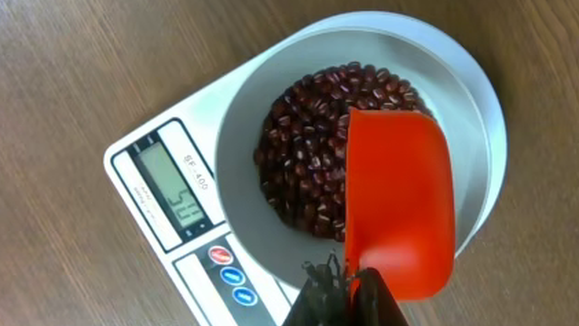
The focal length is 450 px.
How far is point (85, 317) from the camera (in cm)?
29.5
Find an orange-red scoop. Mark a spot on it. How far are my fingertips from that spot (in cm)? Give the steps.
Where the fingertips would meet: at (351, 289), depth ≈ 9.5 cm
Orange-red scoop: at (400, 183), depth ≈ 10.9 cm
Ahead = object depth - fingertip depth = 10.9 - 9.5 = 1.4 cm
Right of the fingertips ≈ 1.2 cm
Down from the fingertips ≈ -2.1 cm
Distance = √(ahead² + right² + down²) = √(1.4² + 1.2² + (-2.1)²) = 2.8 cm
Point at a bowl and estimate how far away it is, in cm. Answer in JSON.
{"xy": [278, 245], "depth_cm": 21.4}
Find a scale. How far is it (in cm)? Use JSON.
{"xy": [238, 299], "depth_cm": 27.1}
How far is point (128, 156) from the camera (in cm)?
26.6
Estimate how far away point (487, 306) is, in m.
0.284
